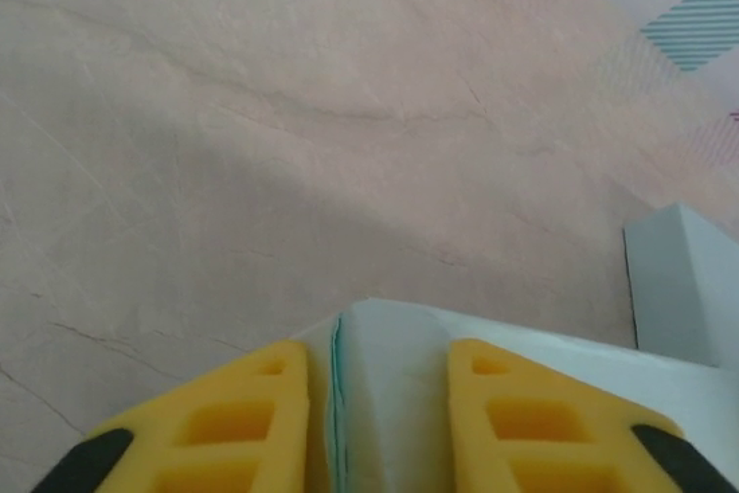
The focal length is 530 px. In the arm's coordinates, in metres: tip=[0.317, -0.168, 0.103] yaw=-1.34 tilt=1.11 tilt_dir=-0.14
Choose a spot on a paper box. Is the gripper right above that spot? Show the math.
Paper box: pixel (388, 372)
Spot straight below the gripper: (378, 371)
Offset right in the image ≈ -0.006 m
Offset up in the image ≈ -0.003 m
Image right, in the arm's axes = (cos(yaw), sin(yaw)) = (cos(-1.34), sin(-1.34)) = (0.229, -0.973)
Image up, in the arm's axes = (-sin(yaw), cos(yaw)) = (0.973, 0.229)
Move = offset right * image right + offset up * image up = -0.006 * (0.229, -0.973) + (-0.003) * (0.973, 0.229) = (-0.004, 0.005) m
Goal = tip + move = (0.317, -0.168) + (-0.004, 0.005) = (0.313, -0.163) m
Distance to move = sqrt((-0.004)^2 + 0.005^2) = 0.006 m
Lined up (within 0.02 m)? 0.006 < 0.02, so yes
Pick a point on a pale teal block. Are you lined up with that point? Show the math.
Pale teal block: pixel (711, 292)
Spot straight below the gripper: (378, 371)
Offset right in the image ≈ 0.265 m
Offset up in the image ≈ 0.074 m
Image right, in the arm's axes = (cos(yaw), sin(yaw)) = (cos(-1.34), sin(-1.34)) = (0.229, -0.973)
Image up, in the arm's axes = (-sin(yaw), cos(yaw)) = (0.973, 0.229)
Move = offset right * image right + offset up * image up = 0.265 * (0.229, -0.973) + 0.074 * (0.973, 0.229) = (0.133, -0.241) m
Goal = tip + move = (0.317, -0.168) + (0.133, -0.241) = (0.450, -0.409) m
Distance to move = sqrt(0.133^2 + (-0.241)^2) = 0.275 m
Lined up (within 0.02 m)? 0.275 >= 0.02, so no
